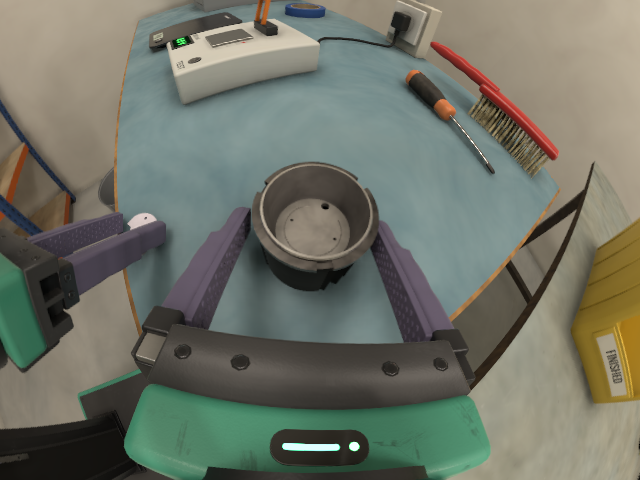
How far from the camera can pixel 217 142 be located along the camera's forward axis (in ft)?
0.755

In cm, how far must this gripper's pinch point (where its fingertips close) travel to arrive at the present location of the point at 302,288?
4.4

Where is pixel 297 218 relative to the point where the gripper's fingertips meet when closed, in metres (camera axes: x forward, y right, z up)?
(-0.002, -0.009, 0.004)

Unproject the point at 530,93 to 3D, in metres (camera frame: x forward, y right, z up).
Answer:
(0.783, 1.055, 0.734)

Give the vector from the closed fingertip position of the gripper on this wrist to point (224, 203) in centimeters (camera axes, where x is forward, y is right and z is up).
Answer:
(3.1, -7.4, 2.0)

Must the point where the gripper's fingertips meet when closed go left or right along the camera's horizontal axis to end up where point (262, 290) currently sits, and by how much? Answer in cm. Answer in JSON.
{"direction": "left", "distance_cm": 3.4}

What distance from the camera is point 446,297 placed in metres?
0.184

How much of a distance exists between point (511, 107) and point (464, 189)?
0.192m

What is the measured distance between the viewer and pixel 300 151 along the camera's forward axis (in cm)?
23.4

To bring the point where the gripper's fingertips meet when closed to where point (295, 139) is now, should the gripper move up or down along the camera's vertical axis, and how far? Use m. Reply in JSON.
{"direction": "up", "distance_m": 0.092}

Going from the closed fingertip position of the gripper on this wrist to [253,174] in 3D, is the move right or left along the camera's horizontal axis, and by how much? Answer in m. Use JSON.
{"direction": "left", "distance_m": 0.054}

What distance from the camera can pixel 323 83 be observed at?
301mm

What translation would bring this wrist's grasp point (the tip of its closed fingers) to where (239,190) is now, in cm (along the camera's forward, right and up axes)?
(3.9, -6.4, 3.2)

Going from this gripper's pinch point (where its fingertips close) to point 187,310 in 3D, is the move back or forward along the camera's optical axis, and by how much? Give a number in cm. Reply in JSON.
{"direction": "back", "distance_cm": 9.1}

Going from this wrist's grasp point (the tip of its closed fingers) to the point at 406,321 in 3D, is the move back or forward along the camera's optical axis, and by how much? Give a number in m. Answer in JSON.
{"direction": "back", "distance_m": 0.072}

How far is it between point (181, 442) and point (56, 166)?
5.399 feet

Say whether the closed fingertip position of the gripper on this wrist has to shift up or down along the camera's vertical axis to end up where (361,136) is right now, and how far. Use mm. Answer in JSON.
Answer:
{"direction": "up", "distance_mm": 103}

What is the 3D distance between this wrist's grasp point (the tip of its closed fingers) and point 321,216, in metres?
0.009

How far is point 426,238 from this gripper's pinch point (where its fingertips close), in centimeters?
10.7

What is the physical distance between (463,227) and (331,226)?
14.3 cm
